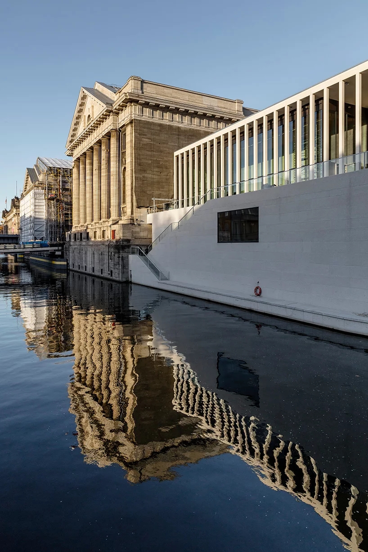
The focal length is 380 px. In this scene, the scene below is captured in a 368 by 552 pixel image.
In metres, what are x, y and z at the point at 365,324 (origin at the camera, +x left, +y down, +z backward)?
(-6.51, 1.74, -13.59)

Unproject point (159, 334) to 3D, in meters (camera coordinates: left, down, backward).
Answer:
(0.94, 2.22, -14.27)

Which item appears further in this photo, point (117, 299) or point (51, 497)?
point (117, 299)

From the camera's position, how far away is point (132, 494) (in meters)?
4.93

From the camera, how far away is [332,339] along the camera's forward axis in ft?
43.6

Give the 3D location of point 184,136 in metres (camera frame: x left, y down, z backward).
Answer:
(-0.07, -15.07, -41.09)

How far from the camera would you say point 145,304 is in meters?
22.3

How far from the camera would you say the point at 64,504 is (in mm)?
4762

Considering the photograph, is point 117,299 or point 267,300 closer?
point 267,300

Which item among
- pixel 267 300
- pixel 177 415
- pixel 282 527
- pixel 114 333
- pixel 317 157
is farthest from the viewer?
pixel 317 157

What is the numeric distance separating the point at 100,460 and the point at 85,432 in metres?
1.05

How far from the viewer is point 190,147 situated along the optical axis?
36562mm

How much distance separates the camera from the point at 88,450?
6.09 meters

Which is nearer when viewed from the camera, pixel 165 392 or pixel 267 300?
pixel 165 392

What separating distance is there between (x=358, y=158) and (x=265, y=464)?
1370 cm

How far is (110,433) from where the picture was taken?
6629mm

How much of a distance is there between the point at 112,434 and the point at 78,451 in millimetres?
676

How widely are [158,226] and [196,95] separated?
54.7 ft

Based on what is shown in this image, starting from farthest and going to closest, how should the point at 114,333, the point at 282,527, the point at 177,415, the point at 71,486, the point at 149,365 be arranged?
the point at 114,333 → the point at 149,365 → the point at 177,415 → the point at 71,486 → the point at 282,527

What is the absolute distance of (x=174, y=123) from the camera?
4038 centimetres

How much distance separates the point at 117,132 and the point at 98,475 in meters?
41.1

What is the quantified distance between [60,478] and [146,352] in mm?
6528

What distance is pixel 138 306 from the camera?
71.3ft
